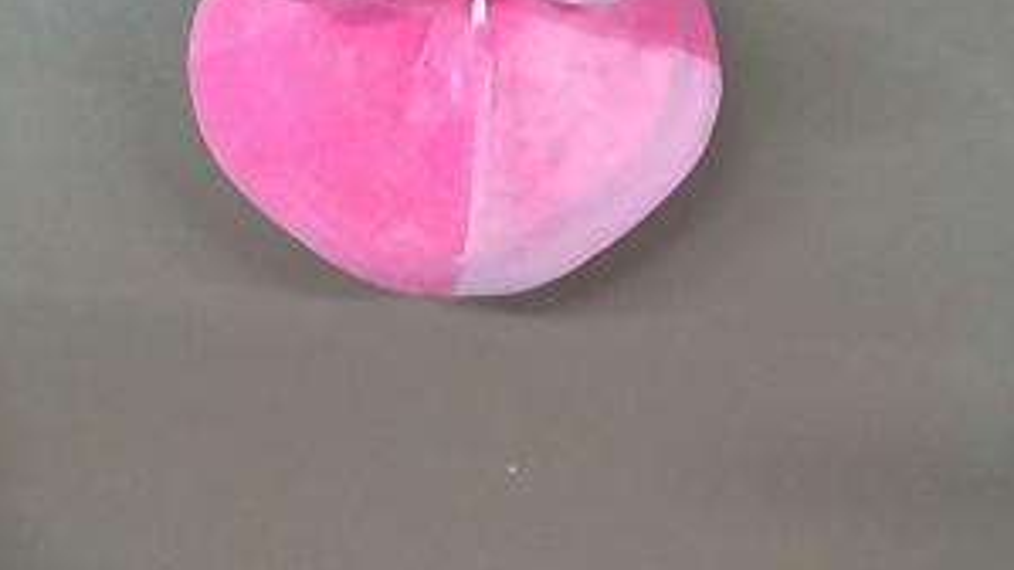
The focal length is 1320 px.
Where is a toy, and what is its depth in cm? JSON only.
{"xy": [456, 76], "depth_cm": 39.3}
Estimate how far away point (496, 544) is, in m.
0.58
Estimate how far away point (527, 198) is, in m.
0.42
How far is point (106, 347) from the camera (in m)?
0.56
